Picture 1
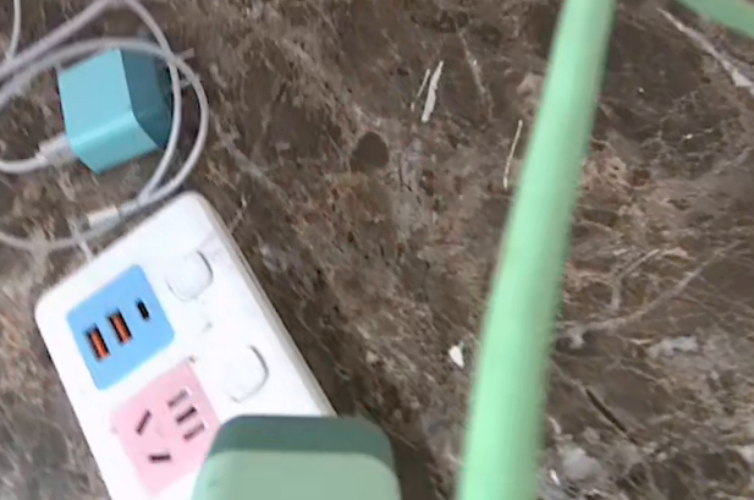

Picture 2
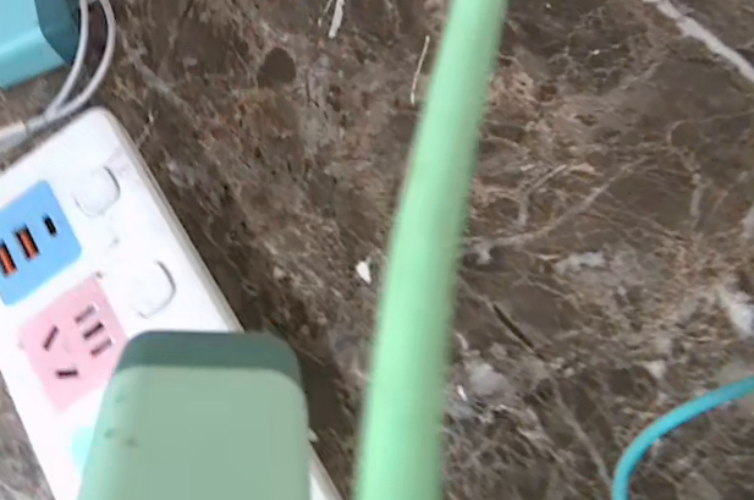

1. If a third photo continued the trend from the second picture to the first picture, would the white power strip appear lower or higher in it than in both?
lower
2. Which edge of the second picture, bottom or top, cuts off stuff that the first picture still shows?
top
